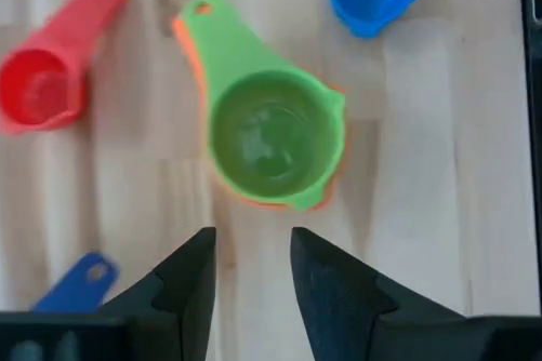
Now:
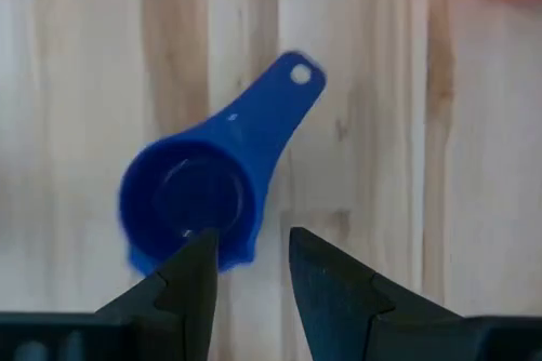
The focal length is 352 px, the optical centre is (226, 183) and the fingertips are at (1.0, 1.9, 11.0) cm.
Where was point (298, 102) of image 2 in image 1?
[94, 291]
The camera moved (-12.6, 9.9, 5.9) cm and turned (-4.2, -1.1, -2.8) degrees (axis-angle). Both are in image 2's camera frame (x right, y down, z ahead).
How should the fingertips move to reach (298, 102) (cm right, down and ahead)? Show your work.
Same point in image 1: (94, 291)
Lens distortion: small
With the camera's turn undone = (94, 291) rotated by (4.2, 1.1, 2.8) degrees = (100, 257)
Parallax in x = 100 - 298 = -198 px
Pixels from centre = 100 - 226 = -126 px
Depth = (focal length * move right - pixels from centre * move ahead) / parallax = (352 * (-12.6) - (-126) * 5.9) / (-198) = (-4435.2 - (-743.4)) / (-198) = -3691.8 / (-198) = 18.6 cm
Right of the camera = (x - centre x) * depth / focal length = (298 - 226) * 18.6 / 352 = 3.8 cm
Down from the camera = (y - centre y) * depth / focal length = (102 - 183) * 18.6 / 352 = -4.3 cm
Offset = (right, down, depth) - fingertips = (3.8, -4.3, 18.6) - (1.0, 1.9, 11.0) = (2.8, -6.2, 7.6) cm
Would closing now pinch that exact spot? no
